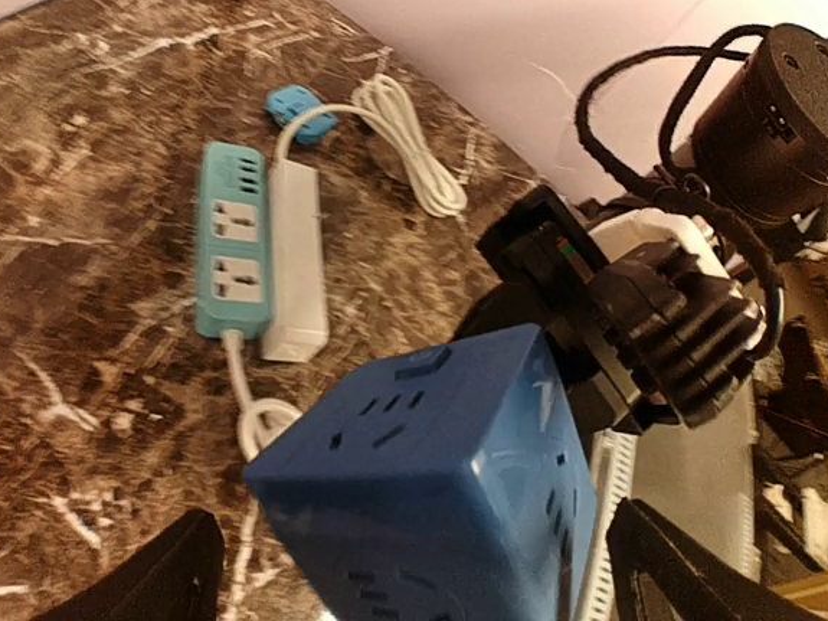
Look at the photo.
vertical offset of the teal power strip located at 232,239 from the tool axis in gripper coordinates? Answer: Move 1.0 inches down.
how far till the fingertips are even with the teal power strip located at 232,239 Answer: Close to 10.1 inches.
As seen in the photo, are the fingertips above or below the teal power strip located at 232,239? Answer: In the photo, the fingertips are below the teal power strip located at 232,239.
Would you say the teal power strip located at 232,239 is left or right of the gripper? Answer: Easy: left.
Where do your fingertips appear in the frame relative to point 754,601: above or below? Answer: The fingertips appear above point 754,601 in the frame.
